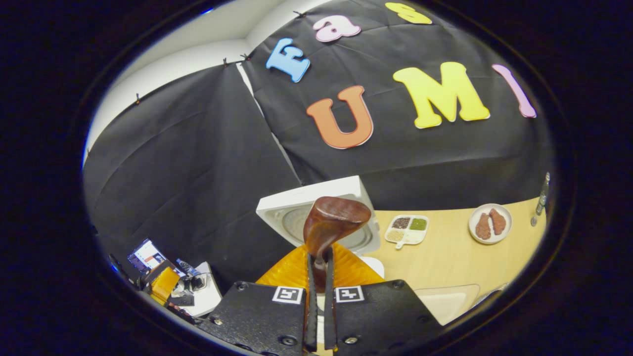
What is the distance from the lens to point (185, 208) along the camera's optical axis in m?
0.777

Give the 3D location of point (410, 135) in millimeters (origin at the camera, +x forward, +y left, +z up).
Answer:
(563, -393, 220)

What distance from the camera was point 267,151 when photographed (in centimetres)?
86.6

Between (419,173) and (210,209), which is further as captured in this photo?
(210,209)

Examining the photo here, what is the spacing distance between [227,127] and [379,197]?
3.374ft

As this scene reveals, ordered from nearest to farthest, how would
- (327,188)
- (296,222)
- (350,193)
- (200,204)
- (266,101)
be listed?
(350,193) < (327,188) < (296,222) < (266,101) < (200,204)

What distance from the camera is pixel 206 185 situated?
912mm

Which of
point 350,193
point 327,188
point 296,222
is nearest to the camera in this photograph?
point 350,193

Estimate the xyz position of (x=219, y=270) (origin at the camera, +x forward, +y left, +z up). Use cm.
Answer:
(80.4, 70.1, -72.0)

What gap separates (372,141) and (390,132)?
9.9 centimetres

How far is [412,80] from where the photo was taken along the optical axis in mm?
435

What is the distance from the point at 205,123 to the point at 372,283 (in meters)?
1.300

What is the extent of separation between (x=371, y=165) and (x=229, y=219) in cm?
99.6

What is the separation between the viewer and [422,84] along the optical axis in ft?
1.374

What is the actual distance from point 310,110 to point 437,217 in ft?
2.605

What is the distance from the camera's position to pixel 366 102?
601 mm

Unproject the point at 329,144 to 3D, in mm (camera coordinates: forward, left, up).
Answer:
(759, -60, 207)

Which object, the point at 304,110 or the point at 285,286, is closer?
the point at 285,286

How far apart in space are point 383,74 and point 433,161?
47.8cm

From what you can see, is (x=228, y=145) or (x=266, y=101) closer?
(x=266, y=101)

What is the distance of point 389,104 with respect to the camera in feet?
1.814

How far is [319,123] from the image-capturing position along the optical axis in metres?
0.725

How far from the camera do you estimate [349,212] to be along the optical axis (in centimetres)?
8.8
